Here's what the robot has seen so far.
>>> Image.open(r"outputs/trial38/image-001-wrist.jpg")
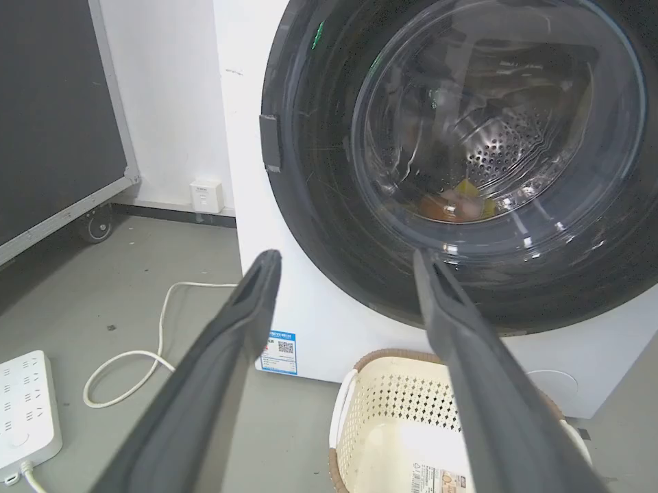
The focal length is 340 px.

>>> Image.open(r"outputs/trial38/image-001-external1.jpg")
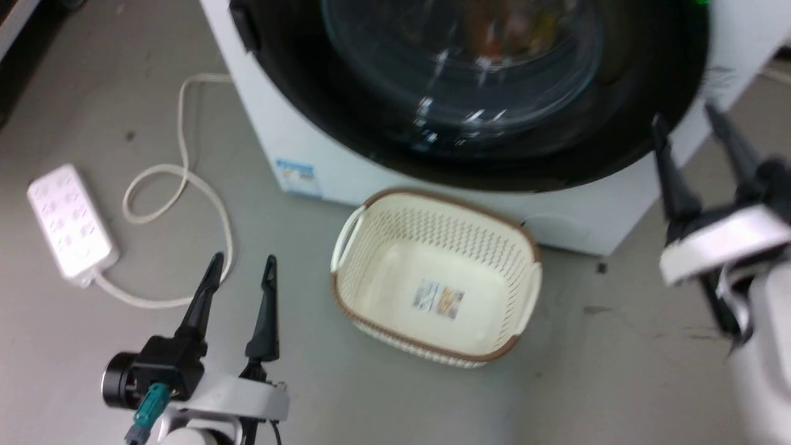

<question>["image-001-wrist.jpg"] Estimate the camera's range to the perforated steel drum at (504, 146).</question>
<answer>380 millimetres.</answer>
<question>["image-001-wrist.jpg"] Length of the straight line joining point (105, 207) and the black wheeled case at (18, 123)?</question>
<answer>378 millimetres.</answer>
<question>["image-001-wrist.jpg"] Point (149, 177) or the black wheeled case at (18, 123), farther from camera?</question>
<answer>Point (149, 177).</answer>
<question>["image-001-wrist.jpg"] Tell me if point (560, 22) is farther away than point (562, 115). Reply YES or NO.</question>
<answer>NO.</answer>
